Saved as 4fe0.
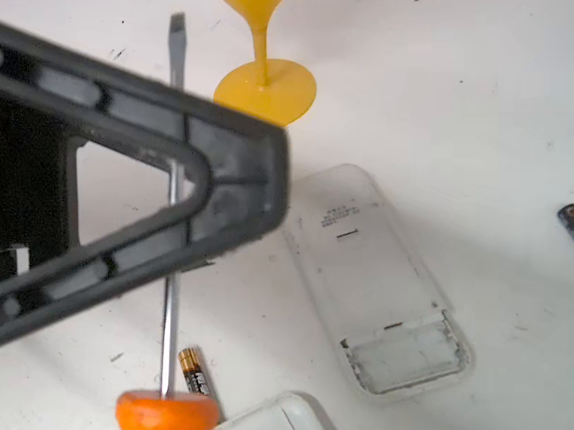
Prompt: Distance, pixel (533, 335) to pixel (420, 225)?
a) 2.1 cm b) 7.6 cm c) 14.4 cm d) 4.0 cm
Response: b)

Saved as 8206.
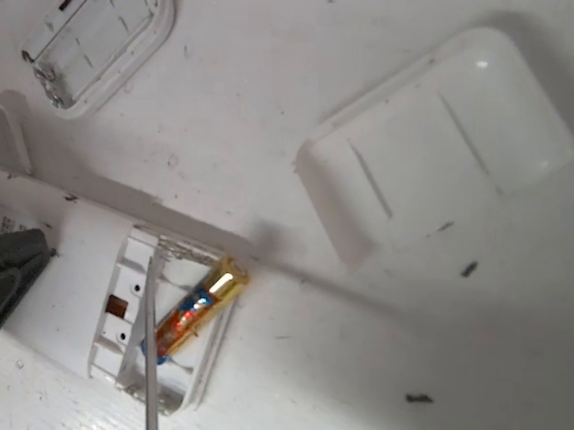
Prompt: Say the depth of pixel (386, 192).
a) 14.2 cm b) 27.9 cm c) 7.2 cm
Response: a)

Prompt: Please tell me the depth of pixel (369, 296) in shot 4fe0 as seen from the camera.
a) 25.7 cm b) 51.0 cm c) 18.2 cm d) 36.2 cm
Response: a)

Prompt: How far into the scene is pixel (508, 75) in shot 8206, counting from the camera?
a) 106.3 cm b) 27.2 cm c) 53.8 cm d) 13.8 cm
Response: d)

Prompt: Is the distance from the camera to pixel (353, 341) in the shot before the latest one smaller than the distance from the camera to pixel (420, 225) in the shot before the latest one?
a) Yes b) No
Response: a)

